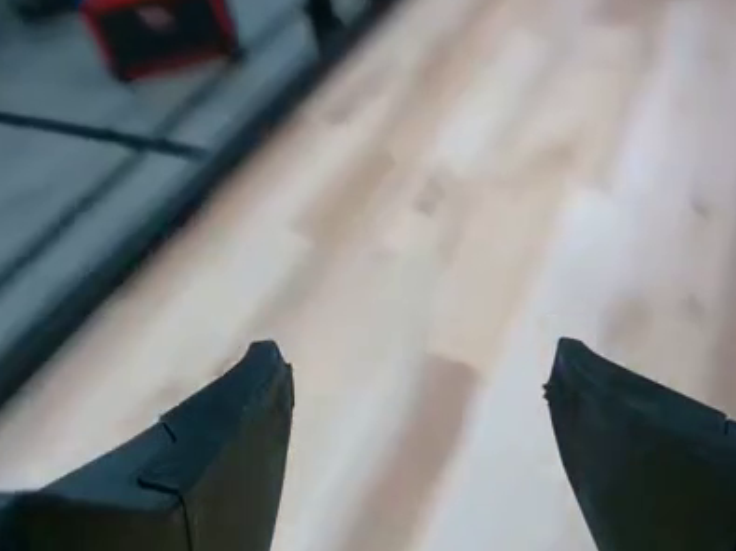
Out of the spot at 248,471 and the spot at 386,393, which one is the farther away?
It would be the spot at 386,393.
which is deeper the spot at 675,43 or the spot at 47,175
The spot at 47,175, I'd say.
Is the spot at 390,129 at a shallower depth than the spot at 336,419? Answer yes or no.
no
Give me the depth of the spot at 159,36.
I'd estimate 243.0 cm.
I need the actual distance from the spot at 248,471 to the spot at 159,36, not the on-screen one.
Around 268.9 cm.
